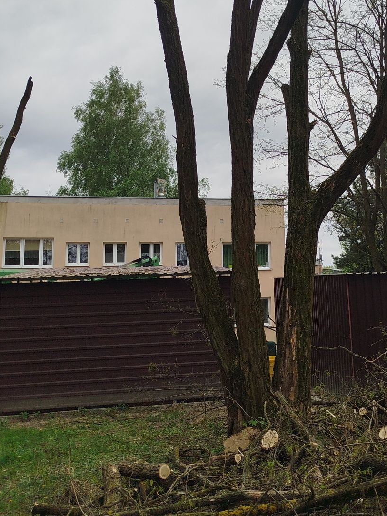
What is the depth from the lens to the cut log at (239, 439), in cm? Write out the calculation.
Edge pixels: (223, 450), (260, 431)
True size parallel to the image plane ≈ 35.3 cm
Size in the image = sqrt((260 - 223)^2 + (450 - 431)^2) = 42 px
Focal length ≈ 660 px
Depth = focal length * true size / size in the image = 660 * 35.3 / 42 = 554.7 cm
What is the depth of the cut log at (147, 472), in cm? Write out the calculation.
Edge pixels: (117, 468), (172, 472)
True size parallel to the image plane ≈ 37.9 cm
Size in the image = sqrt((172 - 117)^2 + (472 - 468)^2) = 55 px
Depth = focal length * true size / size in the image = 660 * 37.9 / 55 = 454.8 cm
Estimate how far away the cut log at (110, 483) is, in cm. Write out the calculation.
Edge pixels: (110, 463), (112, 508)
True size parallel to the image plane ≈ 31.4 cm
Size in the image = sqrt((112 - 110)^2 + (508 - 463)^2) = 45 px
Depth = focal length * true size / size in the image = 660 * 31.4 / 45 = 460.5 cm
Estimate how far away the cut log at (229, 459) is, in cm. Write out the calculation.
Edge pixels: (209, 460), (244, 457)
True size parallel to the image plane ≈ 25.7 cm
Size in the image = sqrt((244 - 209)^2 + (460 - 457)^2) = 35 px
Depth = focal length * true size / size in the image = 660 * 25.7 / 35 = 484.6 cm
